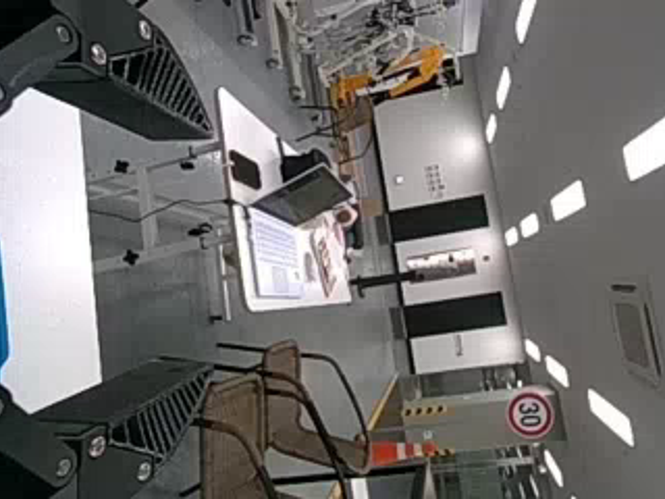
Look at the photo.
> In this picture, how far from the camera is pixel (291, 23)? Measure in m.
4.49 m
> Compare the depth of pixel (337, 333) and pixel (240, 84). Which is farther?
Pixel (337, 333)
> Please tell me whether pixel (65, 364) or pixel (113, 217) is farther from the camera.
Pixel (113, 217)
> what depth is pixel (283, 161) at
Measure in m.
1.56 m
